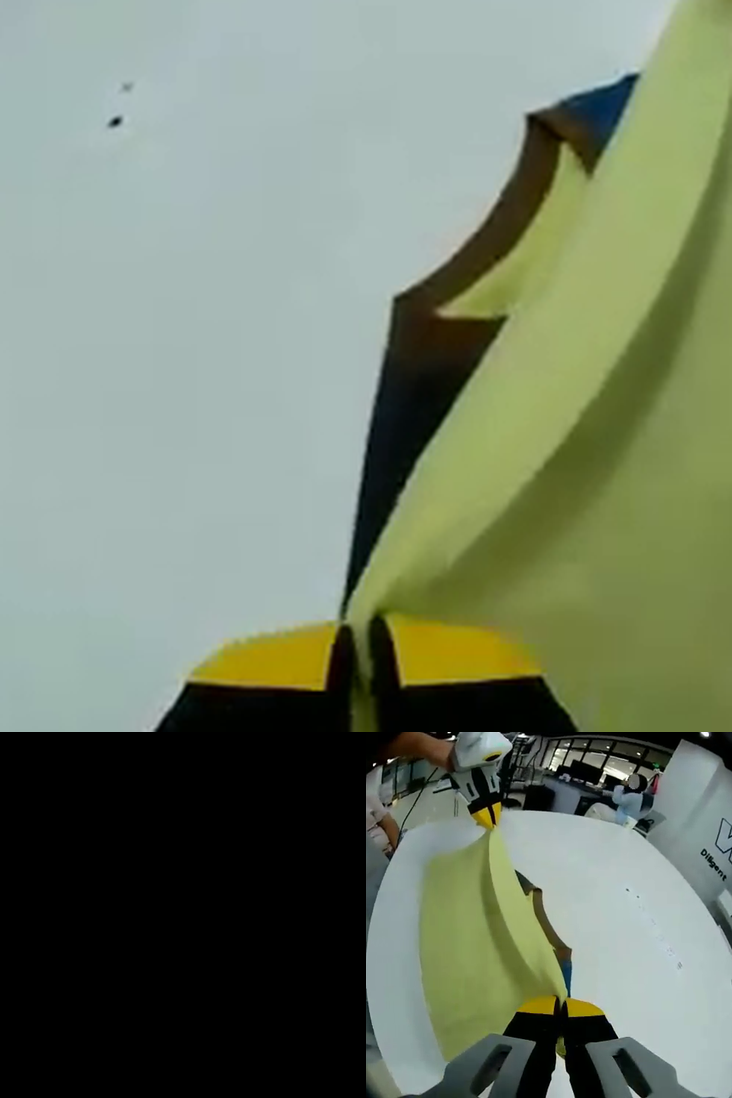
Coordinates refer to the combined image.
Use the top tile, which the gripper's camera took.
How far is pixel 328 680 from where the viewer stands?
9.0 cm

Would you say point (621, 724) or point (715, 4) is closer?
point (621, 724)

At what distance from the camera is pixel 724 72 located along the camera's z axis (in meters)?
0.198

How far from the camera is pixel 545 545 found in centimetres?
18.5

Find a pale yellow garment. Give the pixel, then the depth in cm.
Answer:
[683,397], 20.0 cm

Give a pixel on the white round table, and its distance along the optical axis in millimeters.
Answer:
(33,310), 286 millimeters

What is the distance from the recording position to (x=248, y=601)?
0.209 m

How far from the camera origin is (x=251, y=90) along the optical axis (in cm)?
32.8

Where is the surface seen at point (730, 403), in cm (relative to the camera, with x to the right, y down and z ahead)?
(13.0, 1.5, 19.7)

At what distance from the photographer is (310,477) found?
0.226 meters

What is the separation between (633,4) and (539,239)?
0.209 meters

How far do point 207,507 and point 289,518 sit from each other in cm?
3.3

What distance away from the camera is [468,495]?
0.467ft

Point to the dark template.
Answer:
(415,380)

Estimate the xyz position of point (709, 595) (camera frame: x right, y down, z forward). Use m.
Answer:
(0.111, 0.076, 0.172)

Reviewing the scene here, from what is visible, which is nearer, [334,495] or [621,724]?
[621,724]

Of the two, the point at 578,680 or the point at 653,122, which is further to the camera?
the point at 653,122

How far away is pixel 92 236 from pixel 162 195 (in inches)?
1.71

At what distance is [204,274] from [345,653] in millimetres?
207

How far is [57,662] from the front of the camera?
20.7 centimetres
